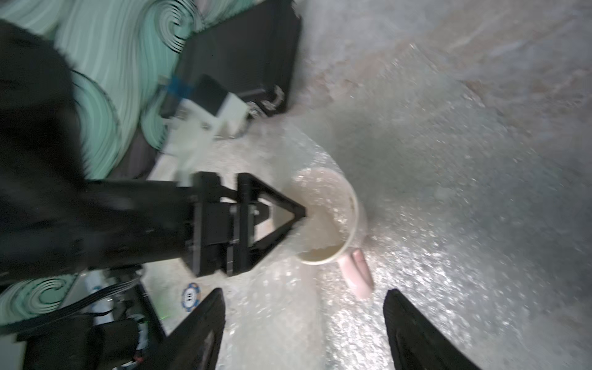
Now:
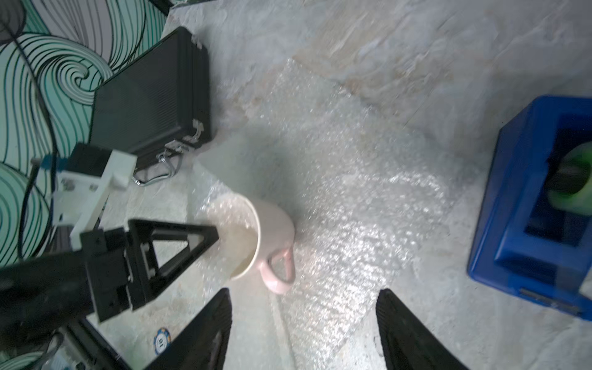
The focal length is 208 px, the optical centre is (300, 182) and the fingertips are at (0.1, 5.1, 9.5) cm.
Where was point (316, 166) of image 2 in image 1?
[406, 168]
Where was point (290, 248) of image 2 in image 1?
[360, 251]
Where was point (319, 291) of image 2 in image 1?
[376, 312]
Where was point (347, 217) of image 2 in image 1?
[439, 245]
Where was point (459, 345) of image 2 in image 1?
out of view
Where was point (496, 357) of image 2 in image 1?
out of view
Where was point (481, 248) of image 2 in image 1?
out of view
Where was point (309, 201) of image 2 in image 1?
[392, 208]
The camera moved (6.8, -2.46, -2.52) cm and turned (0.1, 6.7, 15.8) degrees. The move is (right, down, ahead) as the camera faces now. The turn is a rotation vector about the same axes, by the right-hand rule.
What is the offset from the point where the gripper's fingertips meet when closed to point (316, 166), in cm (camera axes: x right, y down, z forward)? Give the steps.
Match in image 1: (406, 168)
Lens distortion: small
Without the rotation = (406, 168) rotated by (-0.1, -6.7, -15.8) degrees = (370, 145)
Parallax in x = 370 - 316 = 54 px
Pixels from centre = 370 - 300 = 70 px
Depth = (focal length · move right - pixels from centre · move ahead) / parallax = (208 · 6.8 - 70 · (-2.52)) / 54 = (1414.4 - (-176.4)) / 54 = 1590.8 / 54 = 29.5 cm
Right of the camera = (x - centre x) · depth / focal length = (316 - 300) · 29.5 / 208 = 2.3 cm
Down from the camera = (y - centre y) · depth / focal length = (166 - 182) · 29.5 / 208 = -2.3 cm
From the fingertips = (right, down, depth) - fingertips = (2.3, -2.3, 29.5) - (0.1, 5.1, 9.5) = (2.2, -7.4, 20.0) cm
If I closed now, would that point be between the fingertips? no
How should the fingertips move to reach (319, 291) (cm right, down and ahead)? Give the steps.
Match in image 1: (376, 312)
Lens distortion: small
Without the rotation = (376, 312) rotated by (-0.1, -6.7, -15.8) degrees = (380, 286)
Parallax in x = 380 - 319 = 61 px
Pixels from centre = 380 - 300 = 80 px
Depth = (focal length · move right - pixels from centre · move ahead) / parallax = (208 · 6.8 - 80 · (-2.52)) / 61 = (1414.4 - (-201.6)) / 61 = 1616 / 61 = 26.5 cm
Right of the camera ≈ 2.4 cm
Down from the camera ≈ 12.9 cm
From the fingertips = (right, down, depth) - fingertips = (2.4, 12.9, 26.5) - (0.1, 5.1, 9.5) = (2.3, 7.8, 17.0) cm
If I closed now, would that point be between the fingertips? no
